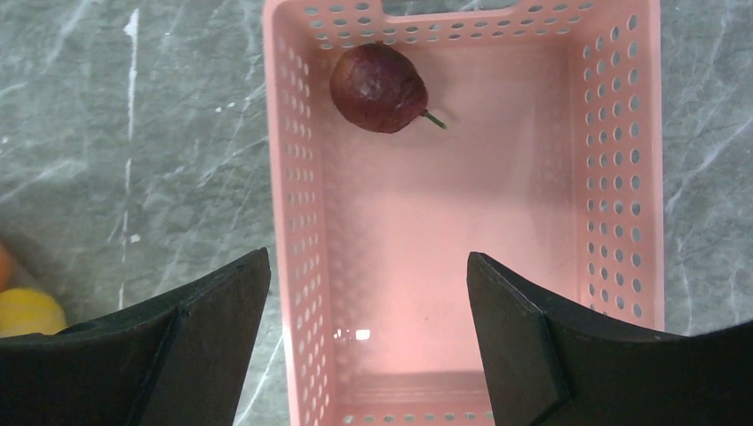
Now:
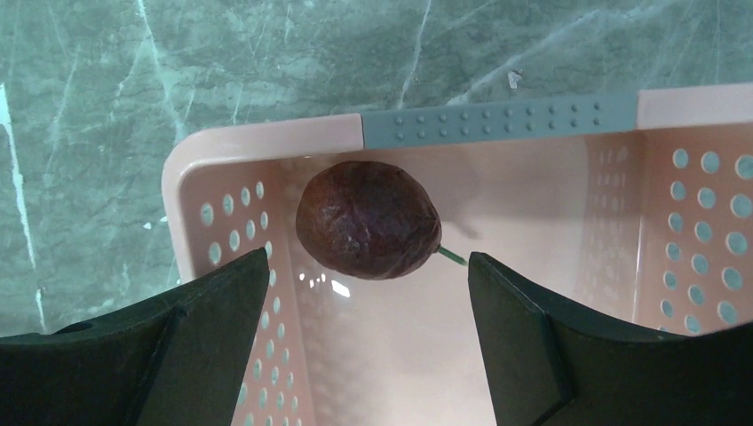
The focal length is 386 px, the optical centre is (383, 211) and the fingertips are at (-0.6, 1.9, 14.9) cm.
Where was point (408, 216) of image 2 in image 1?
[406, 74]
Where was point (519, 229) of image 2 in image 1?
[487, 119]
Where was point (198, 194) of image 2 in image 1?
[280, 28]
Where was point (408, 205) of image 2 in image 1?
[406, 68]
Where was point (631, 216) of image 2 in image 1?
[564, 120]
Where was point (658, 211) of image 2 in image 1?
[580, 116]
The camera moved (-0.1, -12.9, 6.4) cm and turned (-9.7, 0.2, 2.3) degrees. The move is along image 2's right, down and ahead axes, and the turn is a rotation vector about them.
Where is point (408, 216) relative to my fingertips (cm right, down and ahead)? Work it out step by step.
Same point in image 1: (406, 74)
Lens distortion: small
Without the rotation = (406, 74) rotated by (9.7, -0.2, -2.3) degrees = (399, -6)
Parallax in y = -6 - 216 = -222 px
Pixels from centre = -6 - 211 = -217 px
Depth = (focal length · move down - pixels from centre · move ahead) / parallax = (386 · (-12.9) - (-217) · 6.4) / (-222) = (-4979.4 - (-1388.8)) / (-222) = -3590.6 / (-222) = 16.2 cm
Right of the camera = (x - centre x) · depth / focal length = (408 - 383) · 16.2 / 386 = 1.0 cm
Down from the camera = (y - centre y) · depth / focal length = (216 - 211) · 16.2 / 386 = 0.2 cm
Offset = (right, down, depth) - fingertips = (1.0, 0.2, 16.2) - (-0.6, 1.9, 14.9) = (1.6, -1.7, 1.3) cm
Between the fingers? no
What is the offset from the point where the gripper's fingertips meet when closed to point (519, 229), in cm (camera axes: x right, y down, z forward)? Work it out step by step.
Same point in image 1: (487, 119)
Lens distortion: small
Without the rotation = (487, 119) rotated by (9.7, -0.2, -2.3) degrees = (486, 42)
Parallax in y = 42 - 229 = -187 px
Pixels from centre = 42 - 211 = -169 px
Depth = (focal length · move down - pixels from centre · move ahead) / parallax = (386 · (-12.9) - (-169) · 6.4) / (-187) = (-4979.4 - (-1081.6)) / (-187) = -3897.8 / (-187) = 20.8 cm
Right of the camera = (x - centre x) · depth / focal length = (519 - 383) · 20.8 / 386 = 7.3 cm
Down from the camera = (y - centre y) · depth / focal length = (229 - 211) · 20.8 / 386 = 1.0 cm
Offset = (right, down, depth) - fingertips = (7.3, 1.0, 20.8) - (-0.6, 1.9, 14.9) = (7.9, -0.9, 5.9) cm
Between the fingers? no
